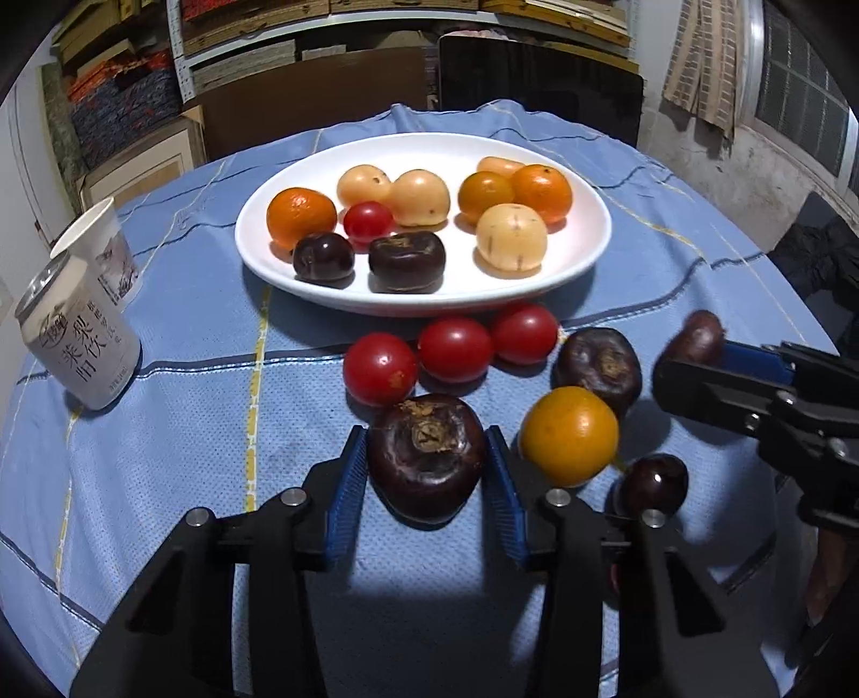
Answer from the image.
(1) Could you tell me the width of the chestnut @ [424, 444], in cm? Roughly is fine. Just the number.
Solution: 4
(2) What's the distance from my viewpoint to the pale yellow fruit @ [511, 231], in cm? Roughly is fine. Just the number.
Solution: 16
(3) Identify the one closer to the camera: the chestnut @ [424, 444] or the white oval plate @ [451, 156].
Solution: chestnut
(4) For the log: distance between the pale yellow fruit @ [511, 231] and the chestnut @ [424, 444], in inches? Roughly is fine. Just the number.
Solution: 5
